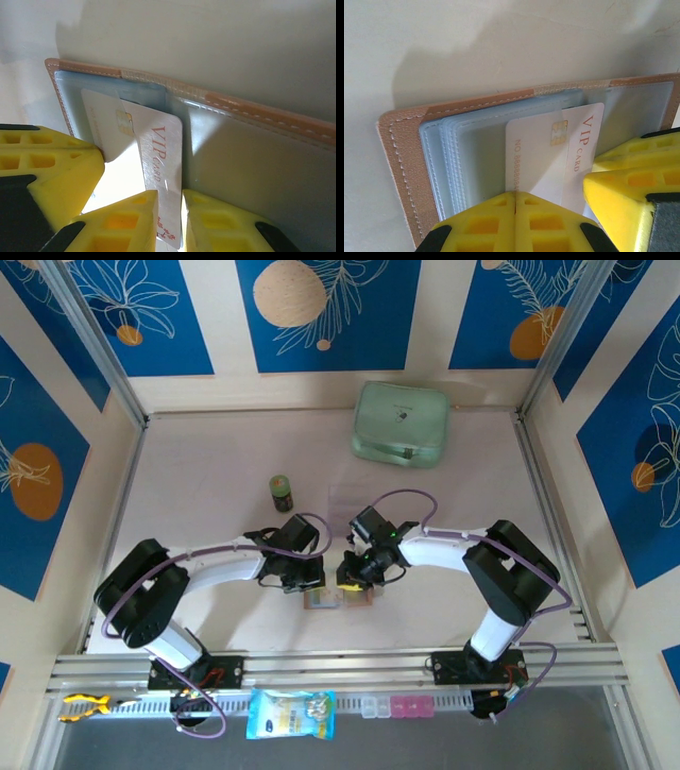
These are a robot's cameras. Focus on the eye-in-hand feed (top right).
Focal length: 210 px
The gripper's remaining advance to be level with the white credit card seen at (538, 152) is 1 cm.
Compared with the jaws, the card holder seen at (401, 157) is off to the left.
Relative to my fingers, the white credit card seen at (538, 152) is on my right.
